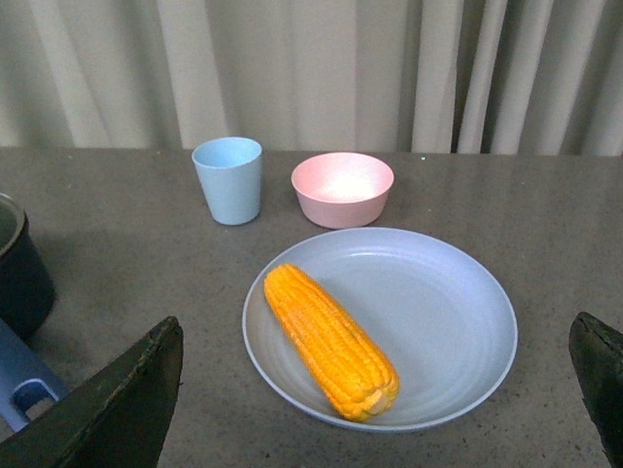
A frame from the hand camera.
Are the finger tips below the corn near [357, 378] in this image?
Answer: No.
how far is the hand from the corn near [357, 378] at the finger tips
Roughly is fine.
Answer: My estimate: 23 cm.
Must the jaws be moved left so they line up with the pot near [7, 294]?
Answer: Yes.
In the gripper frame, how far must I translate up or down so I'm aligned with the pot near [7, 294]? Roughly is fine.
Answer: Move the gripper 17 cm down.
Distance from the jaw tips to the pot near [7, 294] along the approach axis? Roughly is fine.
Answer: 22 cm along the approach axis.
